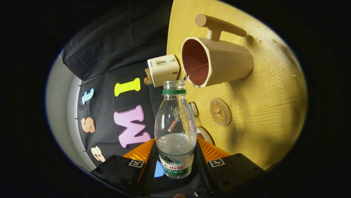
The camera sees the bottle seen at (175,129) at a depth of 10 centimeters.
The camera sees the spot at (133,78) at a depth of 80 centimeters.
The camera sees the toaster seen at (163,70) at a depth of 40 centimeters.
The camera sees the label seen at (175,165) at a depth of 10 centimeters.
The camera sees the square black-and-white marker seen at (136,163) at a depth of 6 centimeters.
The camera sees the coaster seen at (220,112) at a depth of 25 centimeters.
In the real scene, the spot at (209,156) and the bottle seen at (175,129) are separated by 6 centimeters, point to point.
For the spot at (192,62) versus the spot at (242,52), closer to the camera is the spot at (242,52).
